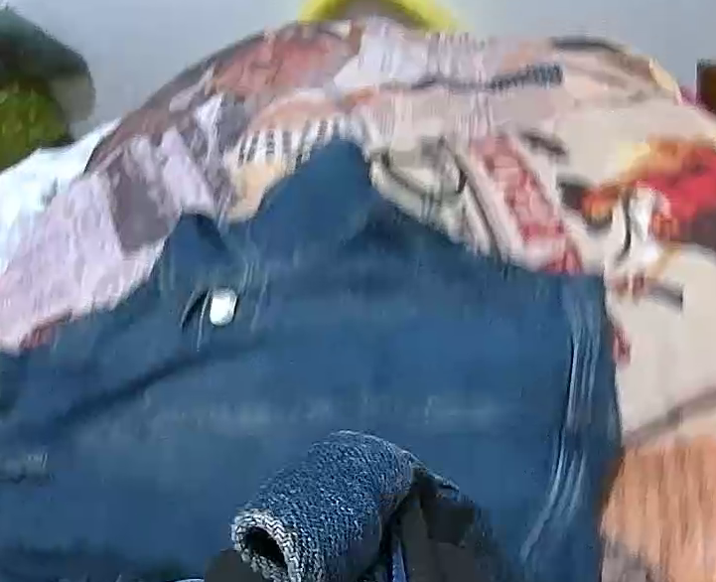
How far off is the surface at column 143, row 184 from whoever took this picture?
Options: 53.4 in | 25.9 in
25.9 in
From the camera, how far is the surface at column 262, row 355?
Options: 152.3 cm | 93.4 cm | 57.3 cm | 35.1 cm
35.1 cm
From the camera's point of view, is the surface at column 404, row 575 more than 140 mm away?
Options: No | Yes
No
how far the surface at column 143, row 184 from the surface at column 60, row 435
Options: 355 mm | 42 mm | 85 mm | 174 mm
355 mm
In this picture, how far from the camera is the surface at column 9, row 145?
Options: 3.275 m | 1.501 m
1.501 m
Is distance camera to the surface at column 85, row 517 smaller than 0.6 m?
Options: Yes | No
Yes
